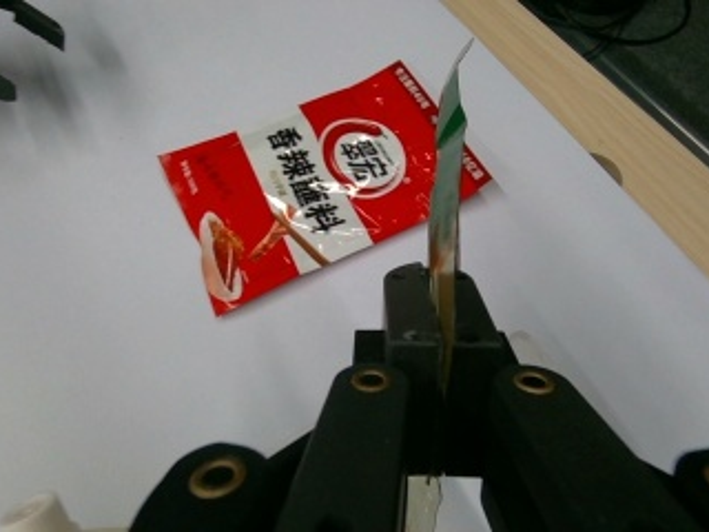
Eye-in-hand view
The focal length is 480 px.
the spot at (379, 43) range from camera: 0.455 m
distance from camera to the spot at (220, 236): 0.368 m
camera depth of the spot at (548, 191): 0.369 m
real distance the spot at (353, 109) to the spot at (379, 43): 0.087 m
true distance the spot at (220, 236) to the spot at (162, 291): 0.060 m
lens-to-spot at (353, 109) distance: 0.420 m
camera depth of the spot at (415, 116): 0.404 m
